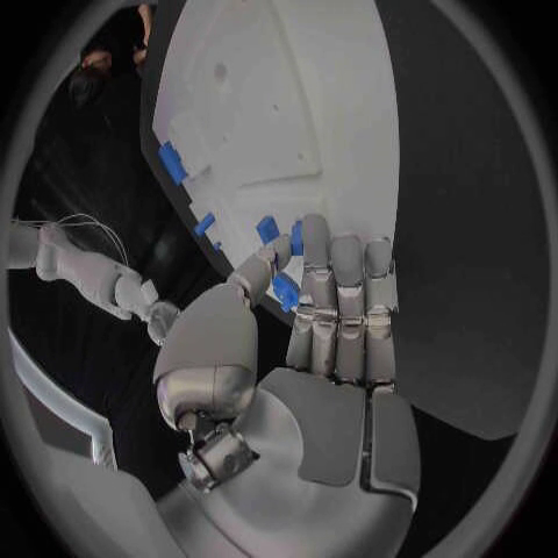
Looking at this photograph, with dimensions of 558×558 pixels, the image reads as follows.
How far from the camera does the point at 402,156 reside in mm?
63

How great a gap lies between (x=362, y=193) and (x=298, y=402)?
0.341ft

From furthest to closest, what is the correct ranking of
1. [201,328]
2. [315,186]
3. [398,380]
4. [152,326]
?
[152,326] → [398,380] → [315,186] → [201,328]

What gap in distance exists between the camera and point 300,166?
0.10m

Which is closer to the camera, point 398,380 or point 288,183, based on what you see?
point 288,183

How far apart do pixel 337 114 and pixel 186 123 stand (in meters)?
0.18

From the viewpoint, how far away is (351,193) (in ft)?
0.31

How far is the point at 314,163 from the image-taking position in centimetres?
9.0

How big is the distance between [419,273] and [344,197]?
7.9cm

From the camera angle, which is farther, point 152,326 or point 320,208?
point 152,326

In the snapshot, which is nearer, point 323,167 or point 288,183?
point 323,167

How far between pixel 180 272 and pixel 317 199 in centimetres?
122.8

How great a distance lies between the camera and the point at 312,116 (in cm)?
7.6

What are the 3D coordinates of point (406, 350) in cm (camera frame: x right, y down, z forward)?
(16.5, 7.4, 16.3)

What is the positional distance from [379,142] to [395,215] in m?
0.04

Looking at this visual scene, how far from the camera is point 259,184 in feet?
0.48

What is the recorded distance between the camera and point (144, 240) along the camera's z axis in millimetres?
806

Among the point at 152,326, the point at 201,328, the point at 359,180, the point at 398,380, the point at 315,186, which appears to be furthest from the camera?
the point at 152,326

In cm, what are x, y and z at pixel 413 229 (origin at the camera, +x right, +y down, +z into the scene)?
(9.1, -2.8, 8.5)

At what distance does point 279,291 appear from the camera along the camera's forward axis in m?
0.25

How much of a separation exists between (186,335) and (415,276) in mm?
158

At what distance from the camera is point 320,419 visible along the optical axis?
0.06m

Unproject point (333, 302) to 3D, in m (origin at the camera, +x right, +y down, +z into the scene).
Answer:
(0.034, 0.012, 0.101)
